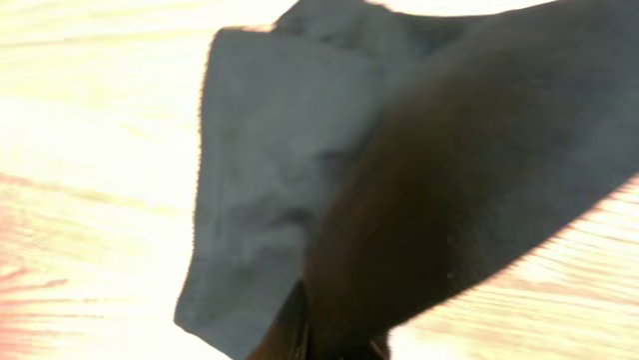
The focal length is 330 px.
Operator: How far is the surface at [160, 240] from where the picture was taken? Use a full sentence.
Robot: From the lens, the surface at [160, 240] is about 291 mm away.
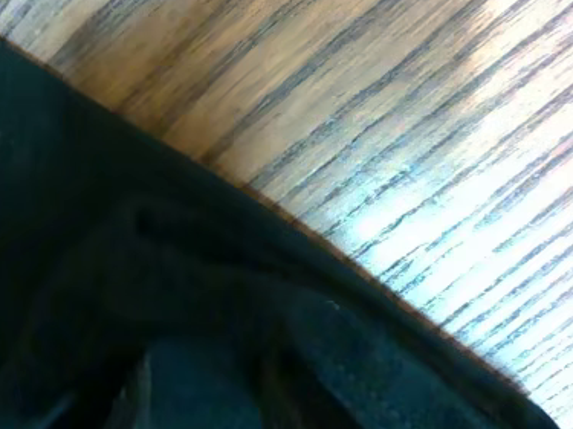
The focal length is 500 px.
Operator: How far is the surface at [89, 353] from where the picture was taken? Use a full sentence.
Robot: From the lens, the surface at [89, 353] is about 86 mm away.
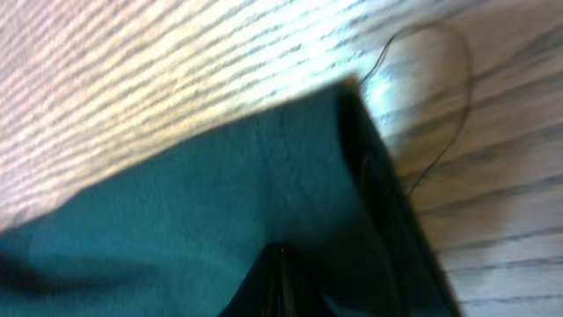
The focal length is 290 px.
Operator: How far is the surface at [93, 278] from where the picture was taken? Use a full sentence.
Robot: From the lens, the surface at [93, 278] is about 141 mm away.
